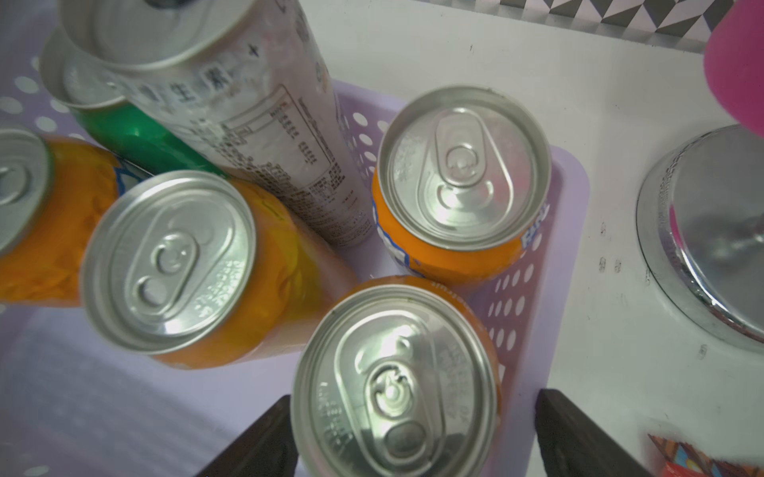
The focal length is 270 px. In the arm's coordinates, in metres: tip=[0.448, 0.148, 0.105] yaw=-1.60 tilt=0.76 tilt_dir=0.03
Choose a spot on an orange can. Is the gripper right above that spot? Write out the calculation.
Orange can: at (396, 372)
Spot straight below the gripper: (414, 403)
Gap right in the image ≈ -0.004 m
Gap up in the image ≈ 0.013 m
Image right, in the arm's axes = (cos(yaw), sin(yaw)) = (cos(-1.60), sin(-1.60)) = (-0.029, -1.000)
Image up, in the arm's axes = (-sin(yaw), cos(yaw)) = (1.000, -0.029)
Move = gap right × image right + gap up × image up = -0.004 × (-0.029, -1.000) + 0.013 × (1.000, -0.029) = (0.013, 0.004) m
Target = tip + move = (0.448, 0.148) + (0.013, 0.004) = (0.461, 0.152) m
Length of the move = √(0.013² + 0.004²) = 0.014 m
Lined up (within 0.02 m)? 0.014 < 0.02, so yes
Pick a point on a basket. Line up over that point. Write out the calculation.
Basket: at (566, 197)
Spot straight below the gripper: (414, 403)
Gap right in the image ≈ 0.071 m
Gap up in the image ≈ 0.079 m
Image right, in the arm's axes = (cos(yaw), sin(yaw)) = (cos(-1.60), sin(-1.60)) = (-0.029, -1.000)
Image up, in the arm's axes = (-sin(yaw), cos(yaw)) = (1.000, -0.029)
Move = gap right × image right + gap up × image up = 0.071 × (-0.029, -1.000) + 0.079 × (1.000, -0.029) = (0.077, -0.073) m
Target = tip + move = (0.448, 0.148) + (0.077, -0.073) = (0.525, 0.075) m
Length of the move = √(0.077² + (-0.073)²) = 0.106 m
Already lined up (within 0.02 m)? 0.106 ≥ 0.02, so no
